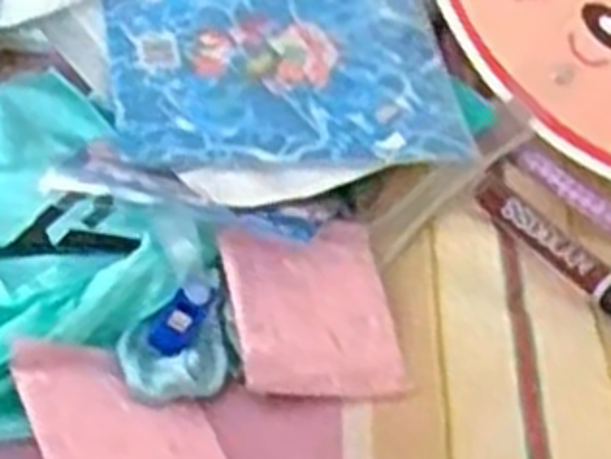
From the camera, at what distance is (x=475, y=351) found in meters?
0.470

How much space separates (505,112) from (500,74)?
1.7cm

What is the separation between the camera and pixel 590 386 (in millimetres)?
462

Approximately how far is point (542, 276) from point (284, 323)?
9.8 cm

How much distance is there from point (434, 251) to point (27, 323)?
15.0cm

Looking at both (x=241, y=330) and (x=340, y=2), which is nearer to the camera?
(x=241, y=330)

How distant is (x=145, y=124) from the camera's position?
1.573 ft

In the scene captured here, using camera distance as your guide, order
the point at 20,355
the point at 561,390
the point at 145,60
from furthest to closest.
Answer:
the point at 145,60, the point at 561,390, the point at 20,355

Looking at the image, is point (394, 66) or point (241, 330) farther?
point (394, 66)

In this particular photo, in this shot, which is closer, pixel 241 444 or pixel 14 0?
pixel 241 444

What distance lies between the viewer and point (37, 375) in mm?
410

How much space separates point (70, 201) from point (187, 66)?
7.7 centimetres

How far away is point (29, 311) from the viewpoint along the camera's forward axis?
16.75 inches

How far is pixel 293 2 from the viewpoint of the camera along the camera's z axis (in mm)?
553

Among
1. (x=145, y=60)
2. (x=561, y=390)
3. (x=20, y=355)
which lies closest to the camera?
(x=20, y=355)

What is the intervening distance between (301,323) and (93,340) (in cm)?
6.9

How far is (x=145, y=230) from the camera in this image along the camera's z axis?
45.3cm

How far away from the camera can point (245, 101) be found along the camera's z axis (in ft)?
1.638

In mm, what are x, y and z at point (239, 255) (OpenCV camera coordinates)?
(-21, 8, 458)

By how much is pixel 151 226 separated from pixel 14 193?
5.1cm

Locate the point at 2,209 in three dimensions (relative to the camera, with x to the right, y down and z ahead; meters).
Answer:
(-0.100, -0.007, 0.464)

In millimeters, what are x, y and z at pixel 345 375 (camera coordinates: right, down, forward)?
(13, 46, 452)

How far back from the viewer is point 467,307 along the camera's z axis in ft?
1.590
